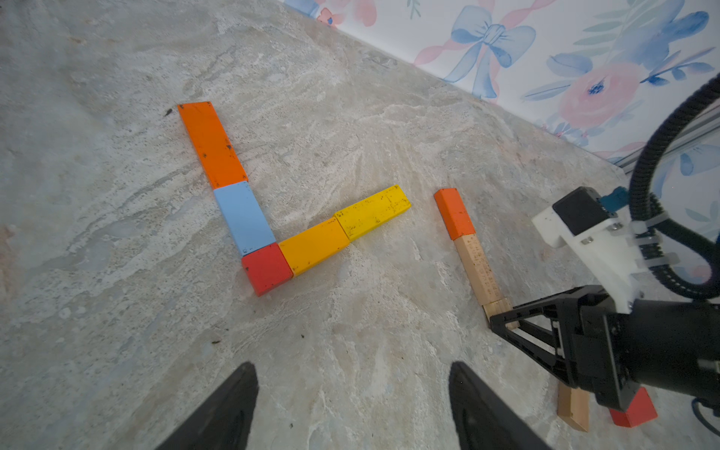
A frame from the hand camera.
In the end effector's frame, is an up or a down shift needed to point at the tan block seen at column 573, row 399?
Down
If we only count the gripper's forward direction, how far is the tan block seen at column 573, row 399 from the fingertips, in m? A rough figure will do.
Around 0.10 m
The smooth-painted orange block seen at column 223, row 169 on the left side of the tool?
Yes
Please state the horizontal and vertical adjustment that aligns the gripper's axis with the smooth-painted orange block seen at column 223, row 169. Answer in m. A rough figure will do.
Left by 0.11 m; up by 0.03 m
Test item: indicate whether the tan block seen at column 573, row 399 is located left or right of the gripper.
Right
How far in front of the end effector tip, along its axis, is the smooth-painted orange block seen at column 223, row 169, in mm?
Around 155 mm
